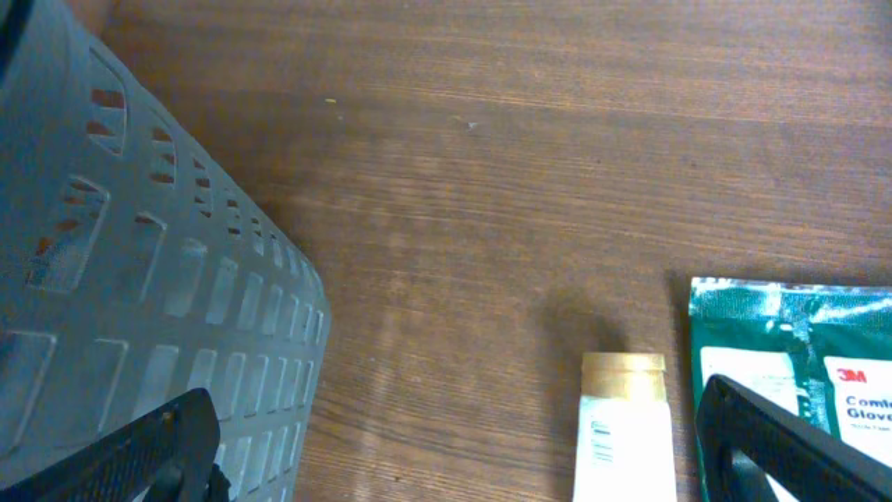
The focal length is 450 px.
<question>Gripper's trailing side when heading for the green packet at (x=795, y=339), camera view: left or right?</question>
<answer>Left</answer>
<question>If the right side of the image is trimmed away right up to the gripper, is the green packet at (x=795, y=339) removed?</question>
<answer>Yes</answer>
